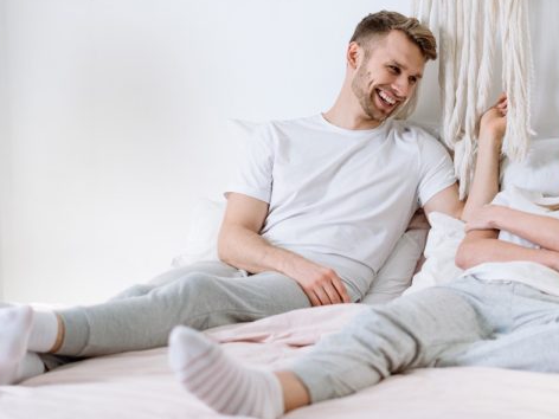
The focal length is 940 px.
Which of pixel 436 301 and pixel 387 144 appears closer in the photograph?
pixel 436 301

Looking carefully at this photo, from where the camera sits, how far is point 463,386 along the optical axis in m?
1.31

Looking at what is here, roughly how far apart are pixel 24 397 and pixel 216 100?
1.51 meters

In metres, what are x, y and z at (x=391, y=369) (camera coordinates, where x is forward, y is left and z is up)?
(1.41, -0.17, -0.24)

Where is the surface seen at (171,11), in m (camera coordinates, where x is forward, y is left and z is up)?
(2.76, 0.32, 0.58)

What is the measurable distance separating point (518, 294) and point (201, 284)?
57cm

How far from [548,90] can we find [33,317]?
4.13ft

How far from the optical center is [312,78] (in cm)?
251

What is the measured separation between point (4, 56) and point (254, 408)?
2215 mm

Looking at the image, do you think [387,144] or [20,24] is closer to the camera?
[387,144]

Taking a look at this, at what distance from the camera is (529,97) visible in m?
1.94

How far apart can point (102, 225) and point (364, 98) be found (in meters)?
1.13

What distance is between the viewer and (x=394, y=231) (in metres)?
2.11

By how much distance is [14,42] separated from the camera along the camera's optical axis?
10.0 ft

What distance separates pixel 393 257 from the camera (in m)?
2.11

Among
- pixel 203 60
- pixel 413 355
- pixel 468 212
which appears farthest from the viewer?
pixel 203 60

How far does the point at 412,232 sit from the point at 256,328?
2.00ft

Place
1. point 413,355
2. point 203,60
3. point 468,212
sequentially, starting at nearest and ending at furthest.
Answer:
point 413,355 → point 468,212 → point 203,60

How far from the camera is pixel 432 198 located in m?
2.09

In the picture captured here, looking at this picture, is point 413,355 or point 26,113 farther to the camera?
point 26,113

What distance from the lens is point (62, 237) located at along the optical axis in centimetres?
305

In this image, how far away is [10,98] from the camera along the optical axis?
10.1ft

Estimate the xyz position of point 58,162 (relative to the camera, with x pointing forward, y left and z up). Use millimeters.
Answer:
(3032, 701, 149)
